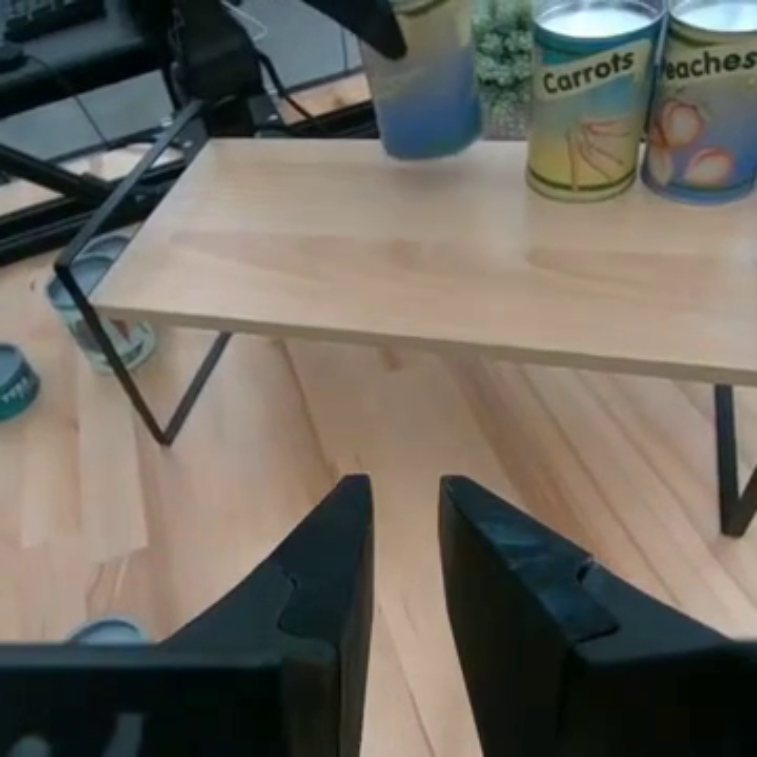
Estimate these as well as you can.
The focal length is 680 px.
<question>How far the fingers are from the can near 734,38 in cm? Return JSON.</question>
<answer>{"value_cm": 33.2}</answer>
